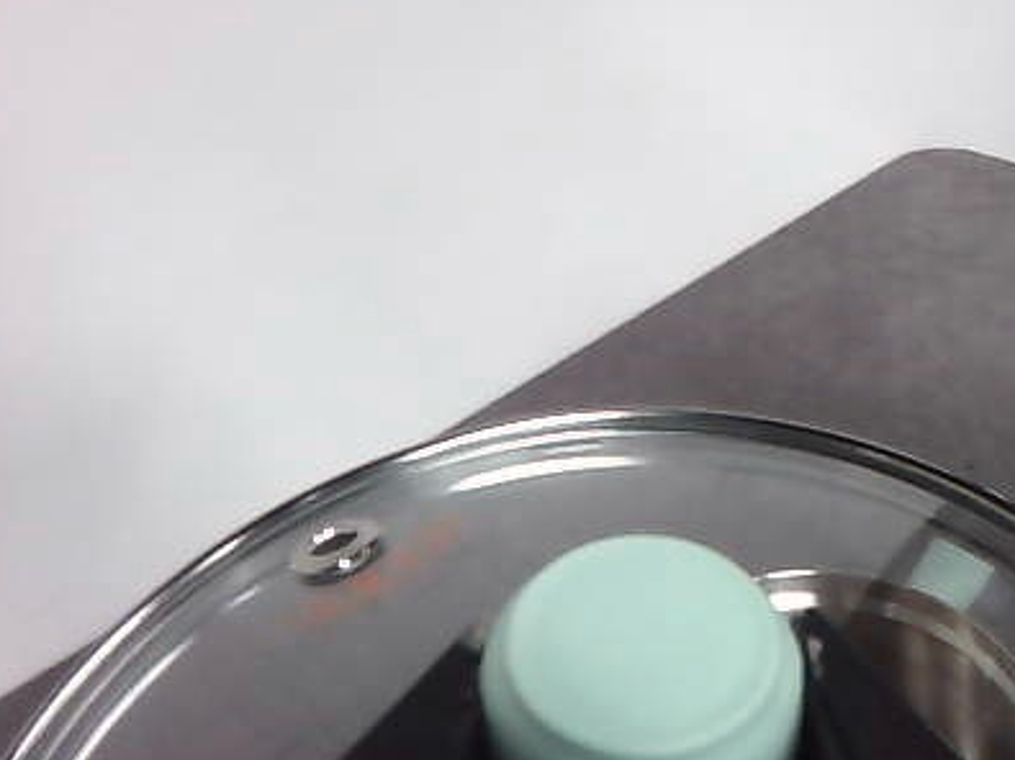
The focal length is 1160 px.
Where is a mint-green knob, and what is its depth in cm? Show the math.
Position in the image: (638, 666)
Opposite edges: (484, 693), (800, 693)
Apparent size = 800 - 484 = 316 px
Actual size ≈ 2.8 cm
Distance = focal length · actual size / apparent size = 1160 · 2.8 / 316 = 10.3 cm
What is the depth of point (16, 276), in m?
0.562
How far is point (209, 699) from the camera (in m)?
0.154
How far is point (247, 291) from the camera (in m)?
0.653
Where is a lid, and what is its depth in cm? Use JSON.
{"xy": [250, 673], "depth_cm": 15.6}
